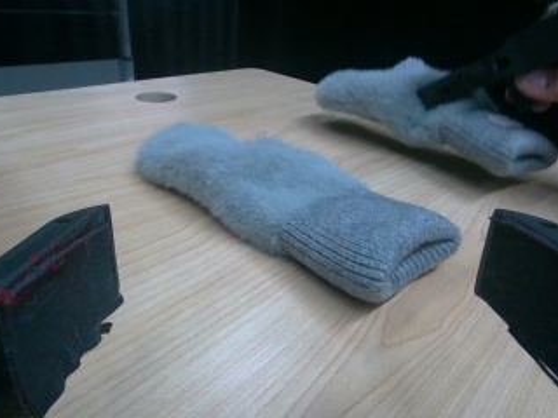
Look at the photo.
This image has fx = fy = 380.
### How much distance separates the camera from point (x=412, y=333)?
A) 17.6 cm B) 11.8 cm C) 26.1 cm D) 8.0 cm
A)

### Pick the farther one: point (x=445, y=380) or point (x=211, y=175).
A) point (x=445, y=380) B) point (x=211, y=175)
B)

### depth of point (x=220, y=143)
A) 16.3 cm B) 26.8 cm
B)

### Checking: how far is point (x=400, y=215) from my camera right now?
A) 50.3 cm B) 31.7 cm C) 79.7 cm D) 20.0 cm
D)

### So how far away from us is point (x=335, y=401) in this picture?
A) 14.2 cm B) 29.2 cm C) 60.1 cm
A)

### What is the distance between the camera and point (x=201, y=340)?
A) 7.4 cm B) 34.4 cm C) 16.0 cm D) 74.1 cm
C)

